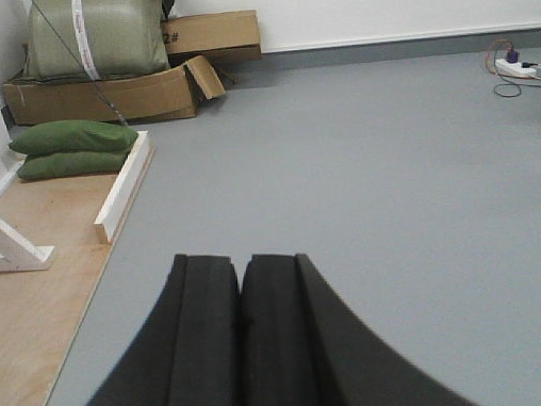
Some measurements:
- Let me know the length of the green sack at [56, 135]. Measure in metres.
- approximately 0.46 m
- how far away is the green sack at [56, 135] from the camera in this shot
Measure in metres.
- approximately 2.02 m
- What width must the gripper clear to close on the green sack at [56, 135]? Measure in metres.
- approximately 0.12 m
